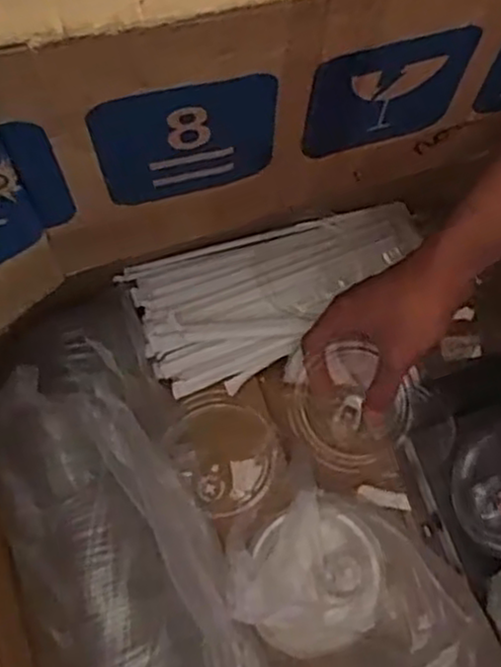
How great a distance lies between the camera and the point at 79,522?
50.4 cm

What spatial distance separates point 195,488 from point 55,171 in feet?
0.96

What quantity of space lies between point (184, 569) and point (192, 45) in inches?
14.41

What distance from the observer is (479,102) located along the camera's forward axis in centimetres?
40.6

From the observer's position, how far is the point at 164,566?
520 millimetres

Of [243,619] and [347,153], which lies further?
[243,619]

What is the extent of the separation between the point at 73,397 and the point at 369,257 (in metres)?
0.26

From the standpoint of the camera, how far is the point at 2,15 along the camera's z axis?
0.867 feet

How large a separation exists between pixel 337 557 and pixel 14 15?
423 millimetres

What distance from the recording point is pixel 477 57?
0.36 meters

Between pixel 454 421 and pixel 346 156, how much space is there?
0.26 meters

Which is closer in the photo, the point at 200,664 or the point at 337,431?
the point at 200,664

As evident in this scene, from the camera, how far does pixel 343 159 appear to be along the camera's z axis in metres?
0.42

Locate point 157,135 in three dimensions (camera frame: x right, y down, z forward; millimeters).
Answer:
(-44, -95, 341)

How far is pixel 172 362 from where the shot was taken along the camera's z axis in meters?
0.60

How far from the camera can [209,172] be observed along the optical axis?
15.05 inches

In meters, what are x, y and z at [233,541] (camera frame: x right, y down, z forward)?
(-0.011, 0.148, 0.561)

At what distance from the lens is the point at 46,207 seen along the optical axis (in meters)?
0.37

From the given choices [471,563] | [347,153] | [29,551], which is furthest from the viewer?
[471,563]

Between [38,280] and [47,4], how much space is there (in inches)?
7.06

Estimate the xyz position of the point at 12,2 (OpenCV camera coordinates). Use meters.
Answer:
(-0.091, -0.126, 0.269)

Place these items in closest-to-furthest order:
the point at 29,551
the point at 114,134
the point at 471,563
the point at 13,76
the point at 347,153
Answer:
1. the point at 13,76
2. the point at 114,134
3. the point at 347,153
4. the point at 29,551
5. the point at 471,563

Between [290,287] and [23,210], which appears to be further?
[290,287]
